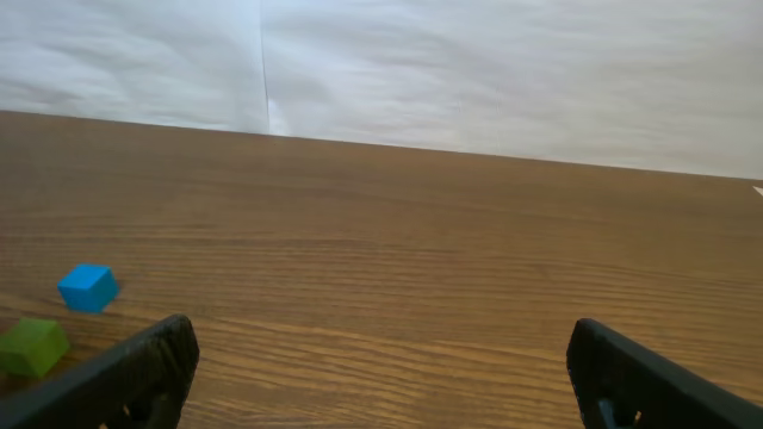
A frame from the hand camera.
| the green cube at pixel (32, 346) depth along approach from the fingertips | 106 millimetres |
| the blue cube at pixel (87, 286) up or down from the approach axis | down |
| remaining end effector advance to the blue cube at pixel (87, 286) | 162 millimetres |
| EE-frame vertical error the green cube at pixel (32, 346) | down by 120 millimetres |
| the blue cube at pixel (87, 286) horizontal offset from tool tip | left by 230 millimetres |
